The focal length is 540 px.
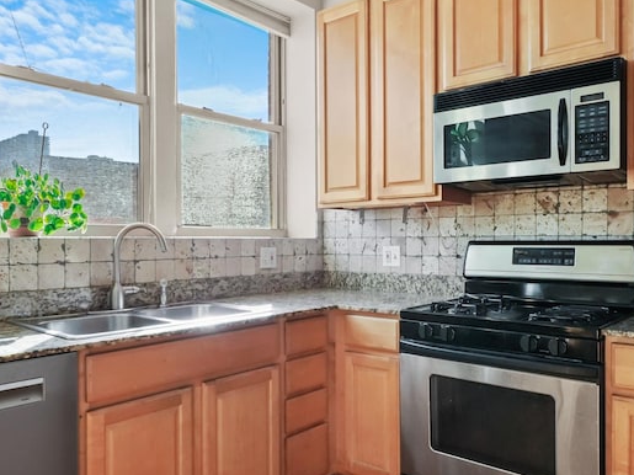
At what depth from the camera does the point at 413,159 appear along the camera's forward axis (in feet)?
8.15

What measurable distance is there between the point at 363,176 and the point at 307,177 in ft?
2.07

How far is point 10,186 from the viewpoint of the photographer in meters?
2.01

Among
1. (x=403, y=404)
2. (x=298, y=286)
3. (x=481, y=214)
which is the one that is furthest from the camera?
(x=298, y=286)

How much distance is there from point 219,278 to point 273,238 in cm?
48

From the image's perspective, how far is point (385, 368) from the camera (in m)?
2.26

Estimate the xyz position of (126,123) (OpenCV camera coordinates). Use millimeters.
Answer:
(-893, -534, 2544)

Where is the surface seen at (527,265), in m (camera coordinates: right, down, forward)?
(0.94, 0.12, 2.36)

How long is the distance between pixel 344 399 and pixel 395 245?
892 mm

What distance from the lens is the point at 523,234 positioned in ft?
7.99

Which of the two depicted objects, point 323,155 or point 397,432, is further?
point 323,155

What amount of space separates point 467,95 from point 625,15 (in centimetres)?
63

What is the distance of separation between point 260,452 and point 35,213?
127 cm

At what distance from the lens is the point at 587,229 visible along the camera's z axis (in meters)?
2.25

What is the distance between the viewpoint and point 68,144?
2.34m

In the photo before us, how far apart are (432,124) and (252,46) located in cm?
136

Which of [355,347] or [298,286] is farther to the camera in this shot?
[298,286]

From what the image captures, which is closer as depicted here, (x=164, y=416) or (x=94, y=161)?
(x=164, y=416)

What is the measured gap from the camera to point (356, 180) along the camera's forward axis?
8.86 ft

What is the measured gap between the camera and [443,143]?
7.60ft

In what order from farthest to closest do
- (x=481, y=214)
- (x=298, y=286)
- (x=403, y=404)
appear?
(x=298, y=286), (x=481, y=214), (x=403, y=404)

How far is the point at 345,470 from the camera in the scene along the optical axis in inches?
95.2

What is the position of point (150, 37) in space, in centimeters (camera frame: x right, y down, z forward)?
(-80, -97, 262)
